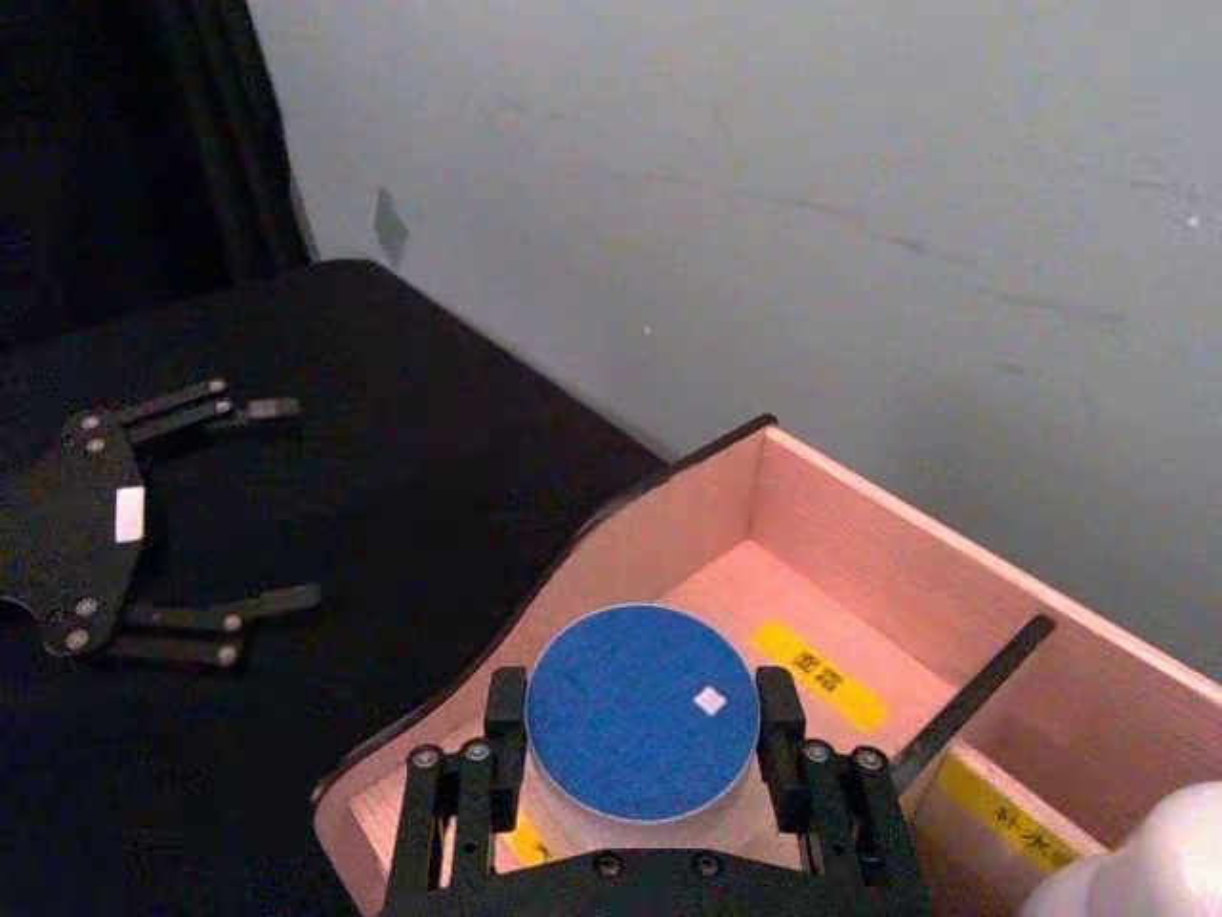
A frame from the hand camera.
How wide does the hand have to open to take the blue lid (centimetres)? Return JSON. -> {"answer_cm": 4.6}
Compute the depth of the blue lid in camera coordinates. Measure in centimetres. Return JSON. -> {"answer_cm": 15.1}
